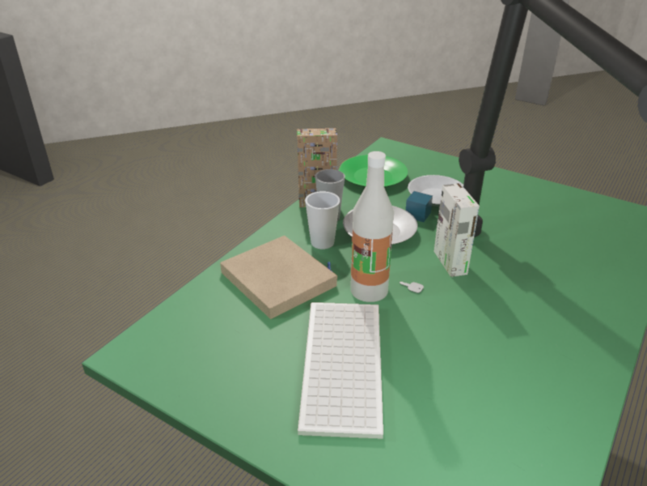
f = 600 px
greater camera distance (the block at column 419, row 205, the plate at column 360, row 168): the plate
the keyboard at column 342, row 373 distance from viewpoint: 1.02 metres
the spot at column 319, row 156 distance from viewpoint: 1.41 metres
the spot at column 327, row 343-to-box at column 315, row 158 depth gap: 0.34 metres
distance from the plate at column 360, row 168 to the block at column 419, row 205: 0.29 metres
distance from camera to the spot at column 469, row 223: 1.18 metres
